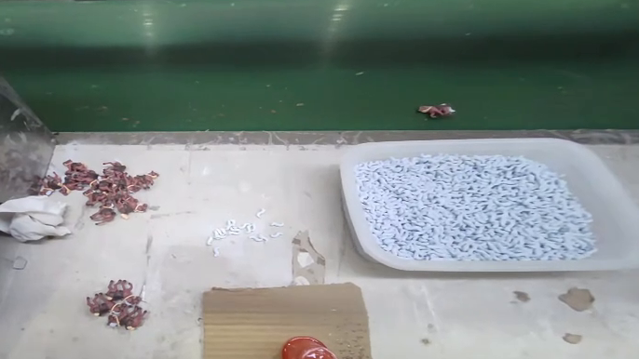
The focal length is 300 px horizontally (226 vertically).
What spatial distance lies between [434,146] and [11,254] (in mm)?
433

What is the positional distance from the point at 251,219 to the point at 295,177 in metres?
0.08

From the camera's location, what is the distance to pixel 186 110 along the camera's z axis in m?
1.54

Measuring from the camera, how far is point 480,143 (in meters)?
0.38

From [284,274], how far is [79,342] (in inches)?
7.89

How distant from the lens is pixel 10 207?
174 millimetres

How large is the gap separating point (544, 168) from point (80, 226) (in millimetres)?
449

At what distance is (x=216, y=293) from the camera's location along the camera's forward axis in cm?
23.0

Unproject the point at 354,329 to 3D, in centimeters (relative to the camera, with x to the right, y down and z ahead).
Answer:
(3.4, 16.6, 25.4)

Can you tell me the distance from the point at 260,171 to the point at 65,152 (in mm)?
230

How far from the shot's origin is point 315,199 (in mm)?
337

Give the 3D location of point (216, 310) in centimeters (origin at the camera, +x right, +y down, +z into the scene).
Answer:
(-7.8, 14.6, 22.1)

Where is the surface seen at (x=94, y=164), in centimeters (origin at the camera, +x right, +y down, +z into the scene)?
(-24.0, -3.3, 28.1)

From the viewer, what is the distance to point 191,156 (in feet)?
1.07

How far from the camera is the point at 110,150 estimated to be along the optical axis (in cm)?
30.0

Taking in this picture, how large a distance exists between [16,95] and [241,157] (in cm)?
23.5

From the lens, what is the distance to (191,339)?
0.664ft

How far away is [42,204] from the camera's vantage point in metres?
0.21
